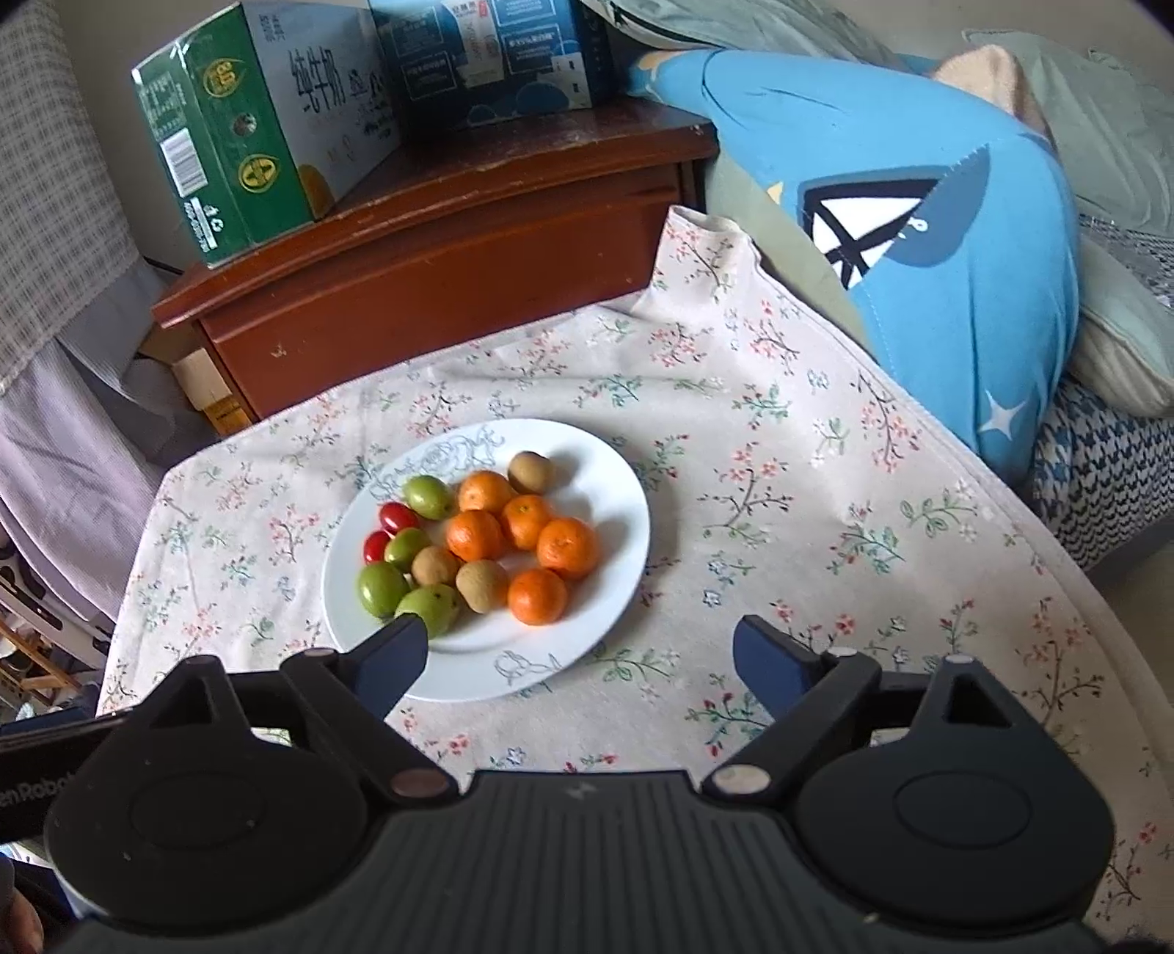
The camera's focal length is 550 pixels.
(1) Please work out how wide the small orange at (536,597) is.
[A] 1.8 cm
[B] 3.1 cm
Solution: [B] 3.1 cm
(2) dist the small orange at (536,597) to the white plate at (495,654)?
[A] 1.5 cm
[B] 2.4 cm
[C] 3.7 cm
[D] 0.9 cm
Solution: [C] 3.7 cm
